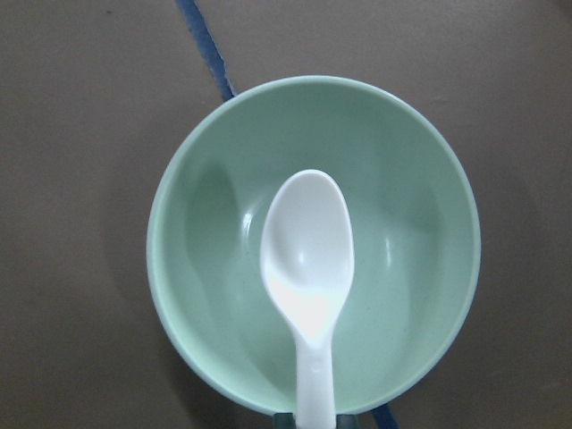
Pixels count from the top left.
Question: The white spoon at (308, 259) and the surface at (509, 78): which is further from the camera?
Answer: surface at (509, 78)

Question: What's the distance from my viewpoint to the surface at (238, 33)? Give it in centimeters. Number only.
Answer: 21.8

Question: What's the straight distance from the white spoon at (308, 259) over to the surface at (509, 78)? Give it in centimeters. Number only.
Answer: 16.7

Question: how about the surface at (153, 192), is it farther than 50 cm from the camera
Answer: No

